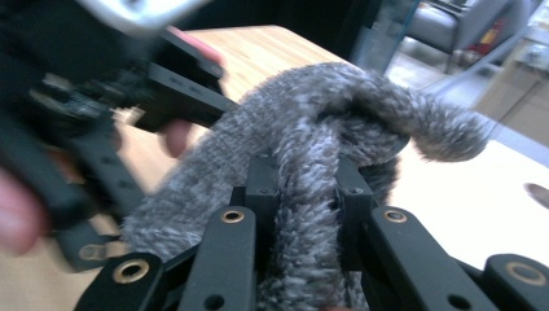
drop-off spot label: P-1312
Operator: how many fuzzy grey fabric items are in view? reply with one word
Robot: one
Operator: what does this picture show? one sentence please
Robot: black grippers are around a fuzzy grey piece of fabric above a light wooden table, with someone's fingers partly in view at the left.
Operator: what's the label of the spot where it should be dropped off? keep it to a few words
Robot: P-1312
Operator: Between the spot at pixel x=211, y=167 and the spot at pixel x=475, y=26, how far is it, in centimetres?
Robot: 356.3 cm
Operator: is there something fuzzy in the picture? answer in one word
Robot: yes
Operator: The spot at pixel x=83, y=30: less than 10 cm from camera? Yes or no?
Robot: yes
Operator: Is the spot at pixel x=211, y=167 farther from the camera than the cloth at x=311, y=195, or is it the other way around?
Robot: the spot at pixel x=211, y=167
